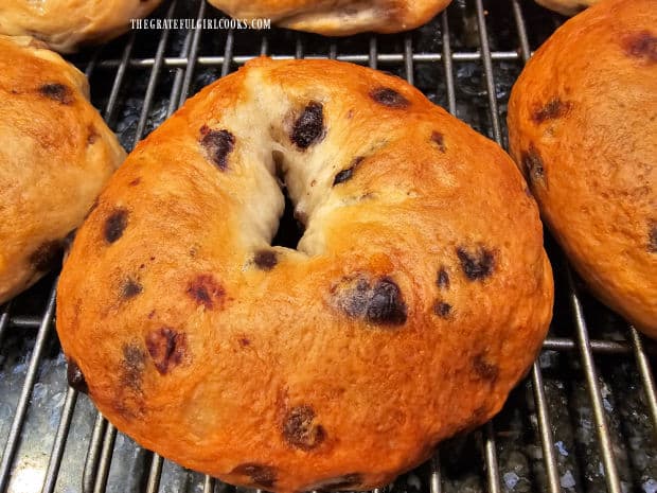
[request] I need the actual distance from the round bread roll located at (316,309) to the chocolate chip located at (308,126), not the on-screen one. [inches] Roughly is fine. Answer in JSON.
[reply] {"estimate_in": 2}
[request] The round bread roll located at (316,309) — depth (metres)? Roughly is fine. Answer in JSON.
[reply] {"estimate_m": 0.18}
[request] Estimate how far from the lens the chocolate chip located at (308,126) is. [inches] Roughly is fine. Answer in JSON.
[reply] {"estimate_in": 8}
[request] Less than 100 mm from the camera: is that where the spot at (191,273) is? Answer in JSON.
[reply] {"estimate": false}
